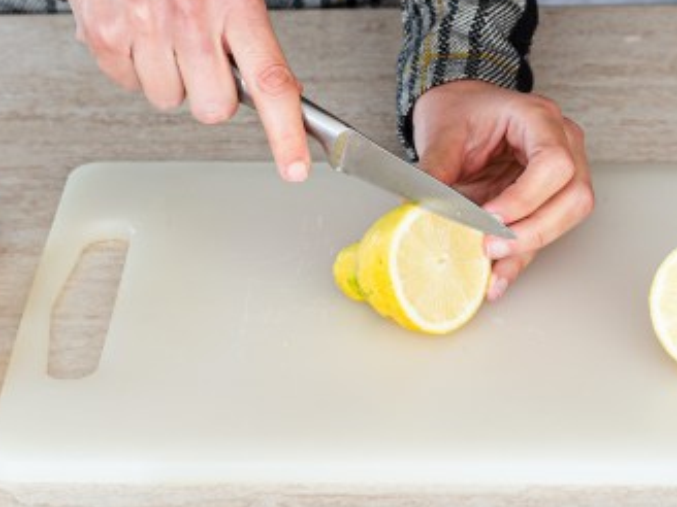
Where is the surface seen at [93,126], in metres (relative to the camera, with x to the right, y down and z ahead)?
(-0.16, -0.08, 1.21)

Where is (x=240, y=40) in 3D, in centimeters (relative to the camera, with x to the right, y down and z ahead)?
(-5, -11, 98)

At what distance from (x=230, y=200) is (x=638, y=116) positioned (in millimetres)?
271

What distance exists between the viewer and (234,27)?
979 mm

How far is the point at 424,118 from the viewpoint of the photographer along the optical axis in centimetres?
114

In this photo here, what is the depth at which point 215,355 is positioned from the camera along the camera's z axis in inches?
39.7

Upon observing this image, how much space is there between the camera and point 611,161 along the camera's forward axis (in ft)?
3.78

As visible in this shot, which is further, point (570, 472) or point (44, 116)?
point (44, 116)

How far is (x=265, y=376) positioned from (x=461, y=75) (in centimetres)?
27

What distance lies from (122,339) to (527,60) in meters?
0.35

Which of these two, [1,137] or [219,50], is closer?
[219,50]

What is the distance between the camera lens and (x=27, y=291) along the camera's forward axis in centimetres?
106

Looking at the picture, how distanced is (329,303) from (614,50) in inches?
13.2

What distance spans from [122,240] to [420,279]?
0.21 meters

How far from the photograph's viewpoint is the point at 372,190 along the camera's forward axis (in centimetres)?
113

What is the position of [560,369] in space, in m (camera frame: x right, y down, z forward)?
(0.11, 0.06, 0.98)

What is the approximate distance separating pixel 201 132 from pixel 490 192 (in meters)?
0.20

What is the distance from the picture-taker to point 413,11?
1229 mm

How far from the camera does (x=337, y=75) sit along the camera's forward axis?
49.4 inches

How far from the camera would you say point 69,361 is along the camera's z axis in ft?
3.36

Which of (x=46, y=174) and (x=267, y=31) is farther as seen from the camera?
(x=46, y=174)
